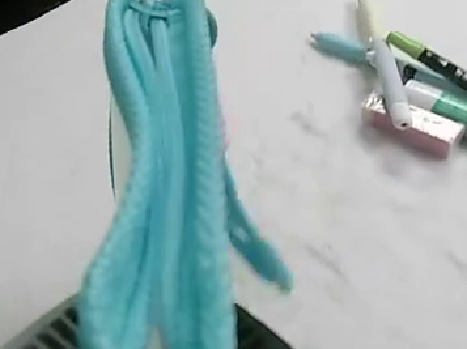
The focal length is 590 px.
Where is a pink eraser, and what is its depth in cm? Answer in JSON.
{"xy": [432, 133], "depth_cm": 33.6}
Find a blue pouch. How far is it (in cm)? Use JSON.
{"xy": [158, 273], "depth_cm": 10.8}
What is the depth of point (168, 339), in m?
0.10
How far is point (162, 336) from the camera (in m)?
0.10
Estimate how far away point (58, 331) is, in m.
0.10
